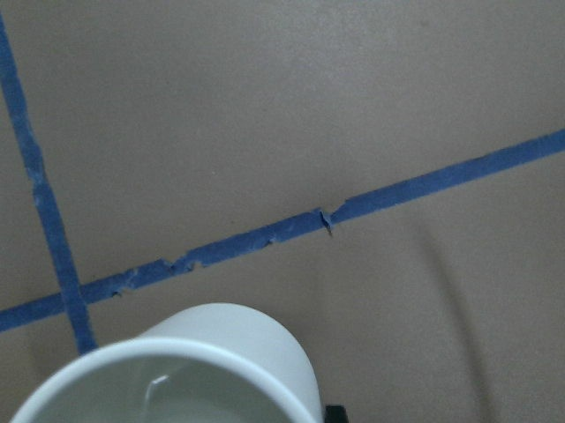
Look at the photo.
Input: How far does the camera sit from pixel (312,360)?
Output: About 7.4 inches.
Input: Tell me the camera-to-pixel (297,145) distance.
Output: About 7.6 inches.
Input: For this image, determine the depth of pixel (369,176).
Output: About 7.5 inches.
